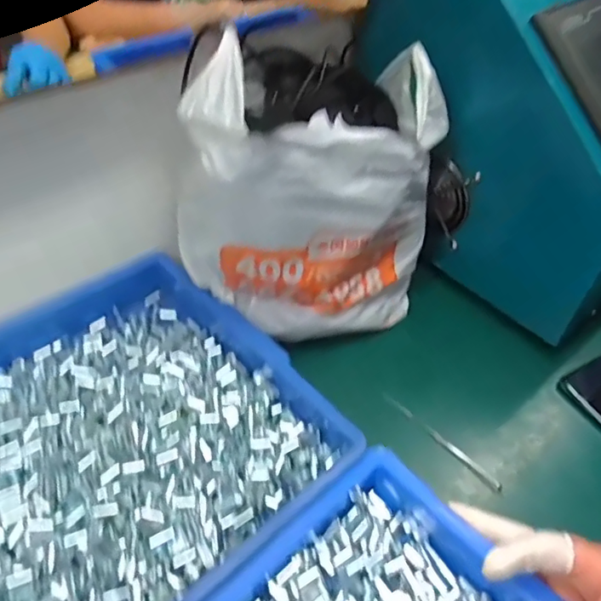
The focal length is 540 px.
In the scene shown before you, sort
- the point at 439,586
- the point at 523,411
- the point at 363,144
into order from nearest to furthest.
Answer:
1. the point at 439,586
2. the point at 363,144
3. the point at 523,411

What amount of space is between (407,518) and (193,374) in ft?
0.686

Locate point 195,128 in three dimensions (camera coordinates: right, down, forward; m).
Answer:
(-0.076, -0.125, 0.393)

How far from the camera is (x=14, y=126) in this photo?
2.436ft

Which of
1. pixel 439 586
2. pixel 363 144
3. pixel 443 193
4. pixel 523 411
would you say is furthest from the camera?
pixel 443 193

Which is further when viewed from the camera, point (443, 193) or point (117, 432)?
point (443, 193)

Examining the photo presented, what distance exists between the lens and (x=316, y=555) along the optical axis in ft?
1.229

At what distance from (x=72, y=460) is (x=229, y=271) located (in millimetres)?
189

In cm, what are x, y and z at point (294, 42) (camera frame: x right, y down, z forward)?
(-0.5, -23.1, 48.4)

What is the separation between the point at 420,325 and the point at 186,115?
30.3 cm

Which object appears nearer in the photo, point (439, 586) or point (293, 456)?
point (439, 586)

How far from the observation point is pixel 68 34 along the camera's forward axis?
0.960 meters

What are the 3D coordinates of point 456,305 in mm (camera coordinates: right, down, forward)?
(160, 5, 554)

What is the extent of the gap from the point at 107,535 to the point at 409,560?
0.205 meters

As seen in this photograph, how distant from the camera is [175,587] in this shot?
13.87 inches

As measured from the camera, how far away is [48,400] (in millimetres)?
449

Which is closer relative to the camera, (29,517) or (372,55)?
(29,517)

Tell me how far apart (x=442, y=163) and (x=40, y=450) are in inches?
16.77

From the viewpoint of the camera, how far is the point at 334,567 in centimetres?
37.0

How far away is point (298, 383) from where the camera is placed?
1.426 feet

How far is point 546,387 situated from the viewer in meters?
0.501

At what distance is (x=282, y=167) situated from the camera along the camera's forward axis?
1.276 ft

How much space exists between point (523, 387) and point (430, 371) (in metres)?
0.085
